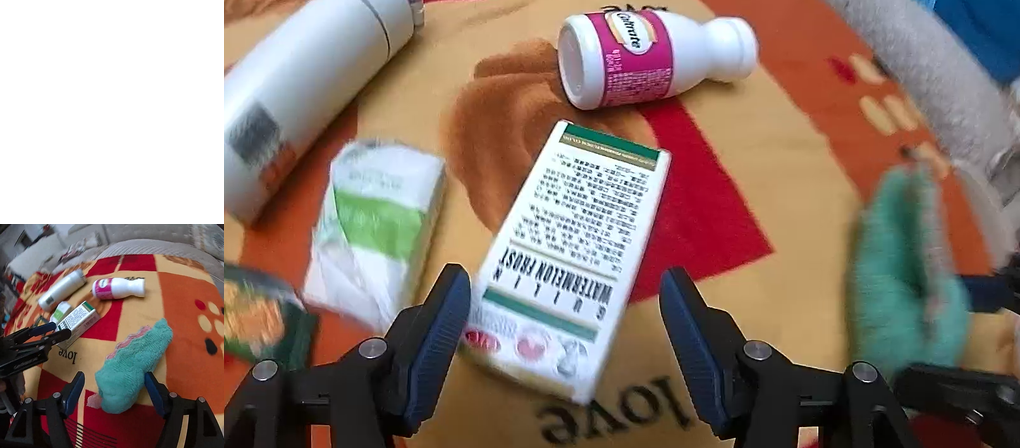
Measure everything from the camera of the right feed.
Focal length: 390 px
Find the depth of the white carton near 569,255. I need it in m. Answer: About 0.132 m
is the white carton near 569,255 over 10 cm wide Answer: No
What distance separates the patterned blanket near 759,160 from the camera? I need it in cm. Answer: About 19.3 cm
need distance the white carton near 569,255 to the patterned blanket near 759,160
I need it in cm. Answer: About 12.6 cm
